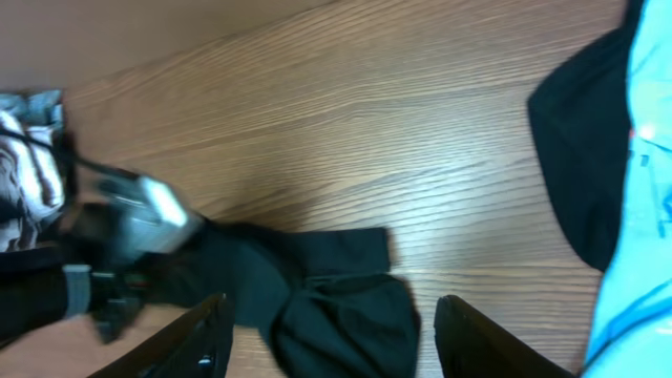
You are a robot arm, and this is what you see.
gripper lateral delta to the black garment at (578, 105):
Right: 26.0 centimetres.
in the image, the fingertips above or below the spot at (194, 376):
Above.
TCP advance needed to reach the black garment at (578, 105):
29.4 centimetres.
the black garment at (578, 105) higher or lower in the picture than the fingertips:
Higher.
